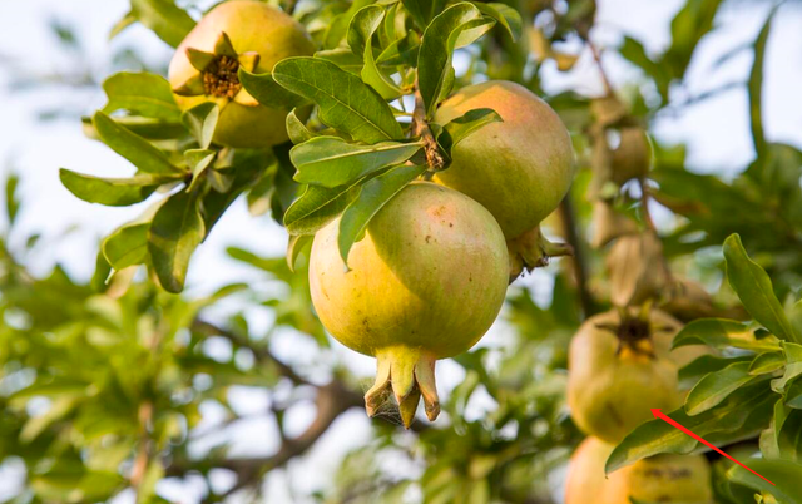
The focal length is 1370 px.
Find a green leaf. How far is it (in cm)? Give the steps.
Pixel: (697, 424)
Endpoints: (607, 460), (773, 400)
Span in pixels = √((773 − 607)² + (460 − 400)²) = 177 px
Actual span ≈ 7.5 cm
Depth = focal length × actual span / span in pixels = 1370 × 7.5 / 177 = 58.1 cm
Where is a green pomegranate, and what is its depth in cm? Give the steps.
Pixel: (412, 290)
Endpoints: (367, 410), (458, 192)
Span in pixels = √((458 − 367)² + (410 − 192)²) = 236 px
Actual span ≈ 8.7 cm
Depth = focal length × actual span / span in pixels = 1370 × 8.7 / 236 = 50.5 cm
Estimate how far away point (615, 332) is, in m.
0.732
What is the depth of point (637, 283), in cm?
76.4
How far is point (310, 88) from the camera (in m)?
0.521
